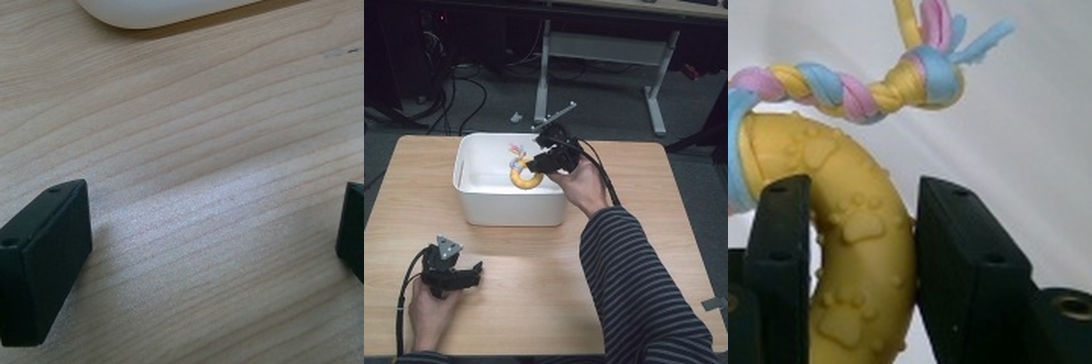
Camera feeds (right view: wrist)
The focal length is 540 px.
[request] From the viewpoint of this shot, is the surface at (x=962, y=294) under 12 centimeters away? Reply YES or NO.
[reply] YES
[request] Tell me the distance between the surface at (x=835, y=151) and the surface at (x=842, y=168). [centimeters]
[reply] 0.4 centimeters
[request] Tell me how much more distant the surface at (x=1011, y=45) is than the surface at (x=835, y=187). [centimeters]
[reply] 13.5 centimeters
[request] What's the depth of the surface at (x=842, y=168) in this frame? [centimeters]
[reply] 10.0 centimeters
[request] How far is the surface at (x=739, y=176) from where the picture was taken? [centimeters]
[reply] 9.7 centimeters
